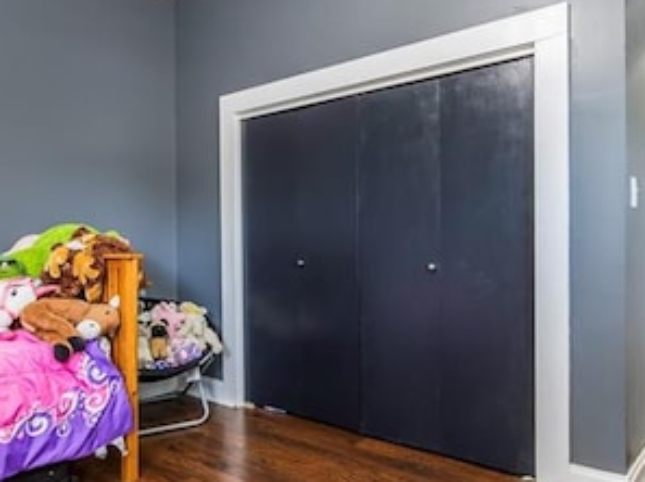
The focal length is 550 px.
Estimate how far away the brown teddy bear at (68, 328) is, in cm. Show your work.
Edge pixels: (16, 319), (119, 325)
True size ~ 37.5 cm
Size in the image = sqrt((119 - 16)**2 + (325 - 319)**2) = 103 px
Depth = focal length * true size / size in the image = 550 * 37.5 / 103 = 200.2 cm
